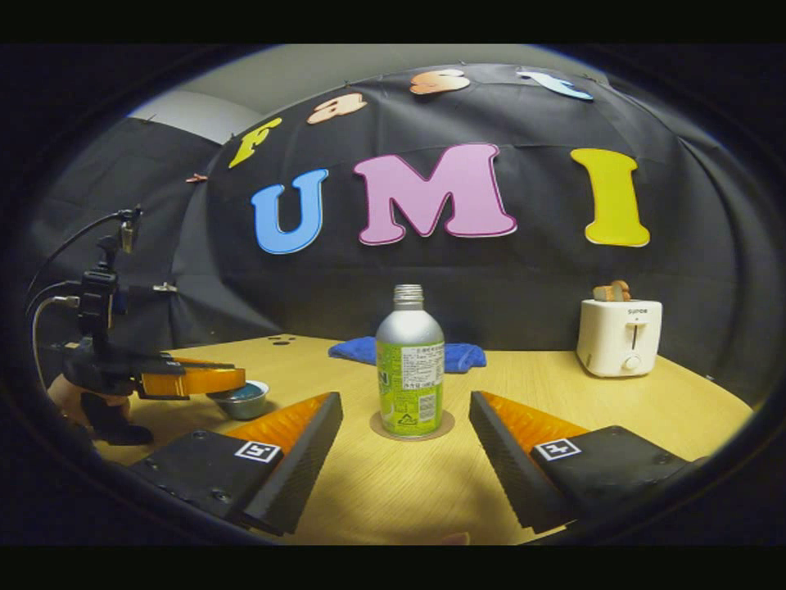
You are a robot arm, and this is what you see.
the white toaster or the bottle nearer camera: the bottle
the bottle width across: 6.4 cm
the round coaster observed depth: 28.8 cm
